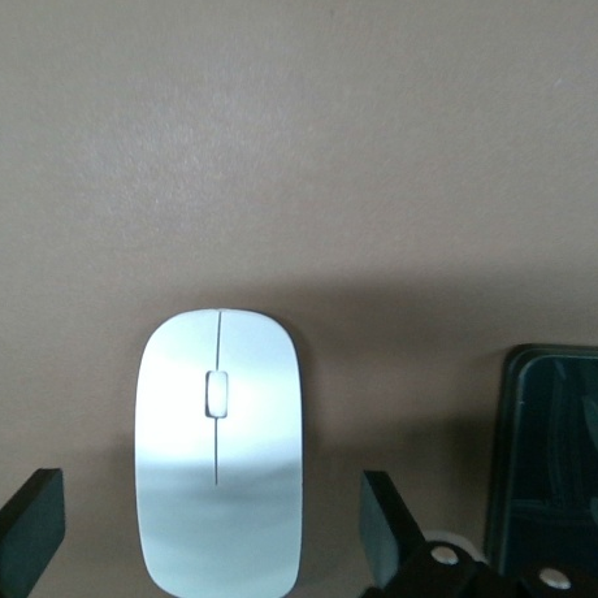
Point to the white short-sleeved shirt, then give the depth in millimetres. This image doesn't seem to have a white short-sleeved shirt in it.
